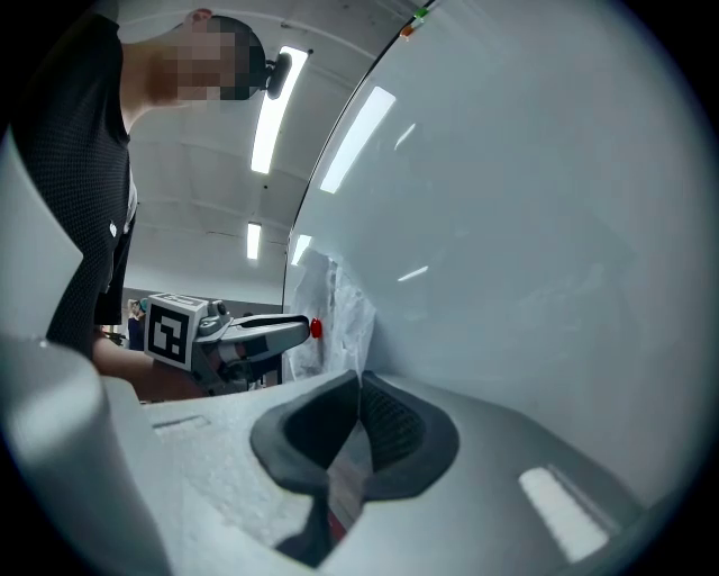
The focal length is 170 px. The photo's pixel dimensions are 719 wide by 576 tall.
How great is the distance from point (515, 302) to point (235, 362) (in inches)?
10.04

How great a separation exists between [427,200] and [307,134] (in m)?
2.841

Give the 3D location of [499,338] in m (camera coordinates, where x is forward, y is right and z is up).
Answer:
(0.066, 0.066, -0.025)

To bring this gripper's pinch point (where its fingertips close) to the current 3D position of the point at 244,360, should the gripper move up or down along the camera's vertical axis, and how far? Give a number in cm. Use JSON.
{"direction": "down", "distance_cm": 3.4}

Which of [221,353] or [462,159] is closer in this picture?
[462,159]

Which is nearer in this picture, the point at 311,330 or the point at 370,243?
the point at 370,243

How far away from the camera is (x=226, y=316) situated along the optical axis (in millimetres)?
197

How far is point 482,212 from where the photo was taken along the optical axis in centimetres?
6.5

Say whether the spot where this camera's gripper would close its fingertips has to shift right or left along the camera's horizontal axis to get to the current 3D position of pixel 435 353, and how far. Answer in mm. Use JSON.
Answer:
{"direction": "right", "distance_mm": 45}

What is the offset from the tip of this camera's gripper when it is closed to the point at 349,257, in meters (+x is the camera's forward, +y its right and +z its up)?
(0.071, -0.005, 0.084)

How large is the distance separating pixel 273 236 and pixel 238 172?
5.495 ft

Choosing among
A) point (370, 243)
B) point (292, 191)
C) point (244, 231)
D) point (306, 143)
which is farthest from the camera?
point (244, 231)

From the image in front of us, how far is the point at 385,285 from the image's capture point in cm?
12.0

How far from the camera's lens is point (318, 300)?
24.1 cm

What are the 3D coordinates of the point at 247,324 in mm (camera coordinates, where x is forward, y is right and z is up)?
(205, -155, -53)

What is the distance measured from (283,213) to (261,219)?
1.814 ft

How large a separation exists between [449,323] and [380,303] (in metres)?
0.064

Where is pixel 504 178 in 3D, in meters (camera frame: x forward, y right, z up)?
(0.066, 0.078, 0.058)

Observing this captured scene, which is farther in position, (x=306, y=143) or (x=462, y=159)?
(x=306, y=143)

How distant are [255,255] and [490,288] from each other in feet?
12.114

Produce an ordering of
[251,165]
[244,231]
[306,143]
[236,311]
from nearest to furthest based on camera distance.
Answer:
[251,165]
[306,143]
[244,231]
[236,311]

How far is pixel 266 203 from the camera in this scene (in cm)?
279.6

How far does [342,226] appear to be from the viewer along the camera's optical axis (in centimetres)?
20.7

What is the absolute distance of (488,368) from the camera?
2.73 inches

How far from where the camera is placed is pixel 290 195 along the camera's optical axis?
2.737 metres

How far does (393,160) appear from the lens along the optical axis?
12.6cm

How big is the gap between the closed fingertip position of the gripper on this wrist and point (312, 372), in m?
0.154
